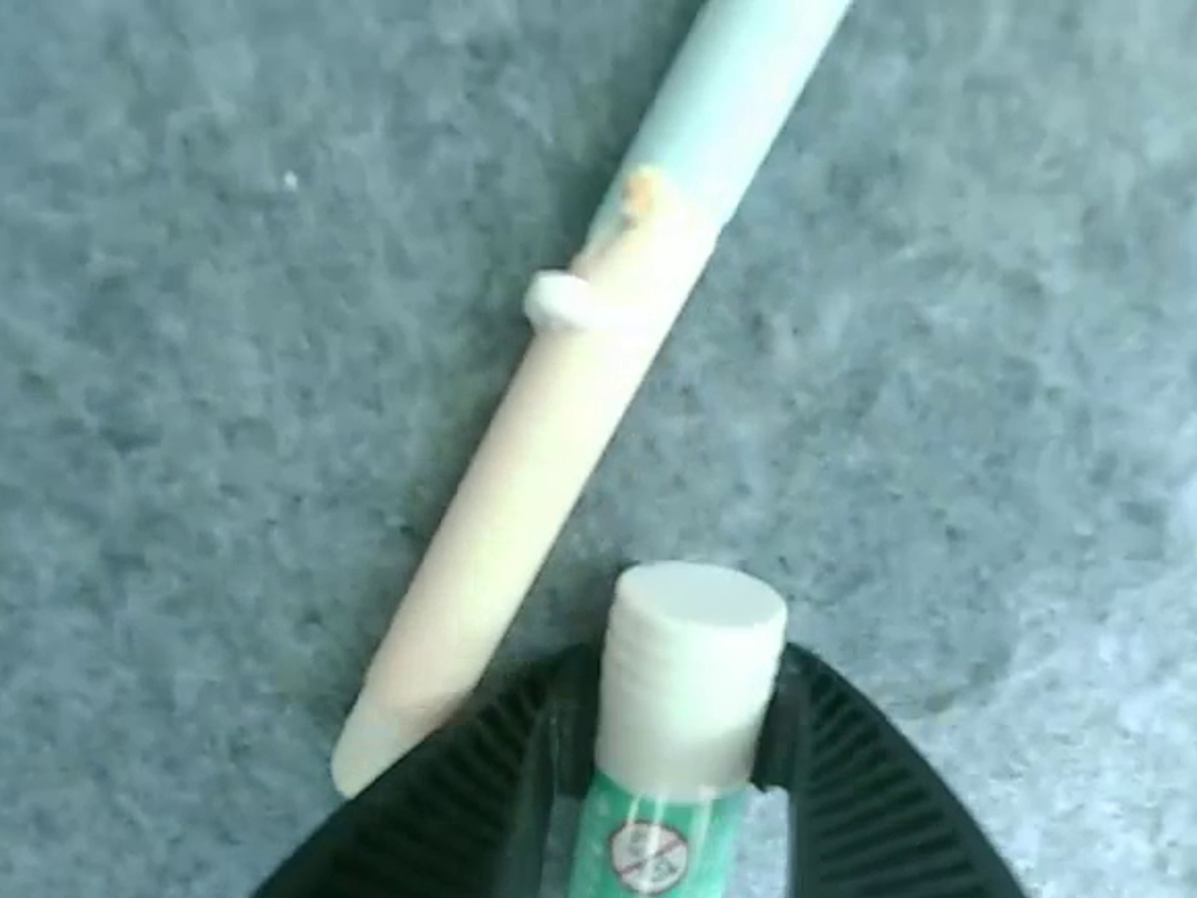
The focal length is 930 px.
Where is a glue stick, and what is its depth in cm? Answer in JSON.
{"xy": [693, 639], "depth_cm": 9.7}
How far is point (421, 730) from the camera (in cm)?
11.2
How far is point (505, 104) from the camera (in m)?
0.092
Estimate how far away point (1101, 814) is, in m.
0.123
